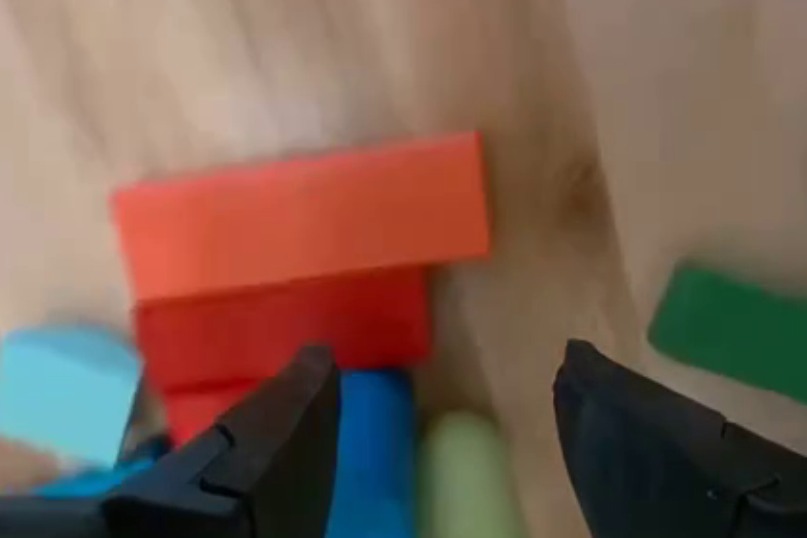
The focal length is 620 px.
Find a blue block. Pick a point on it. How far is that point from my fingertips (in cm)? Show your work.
Where the fingertips would meet: at (445, 376), depth ≈ 11.0 cm
Blue block: at (68, 367), depth ≈ 15.8 cm
Forward = object depth - fingertip depth = 15.8 - 11.0 = 4.8 cm
Right of the fingertips ≈ -9.2 cm
Down from the fingertips ≈ 0.7 cm
Total distance = sqrt(forward^2 + right^2 + down^2) = sqrt(4.8^2 + (-9.2)^2 + 0.7^2) = 10.4 cm
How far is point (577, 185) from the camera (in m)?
0.159
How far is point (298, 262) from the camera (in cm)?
15.0
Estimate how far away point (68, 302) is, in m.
0.173
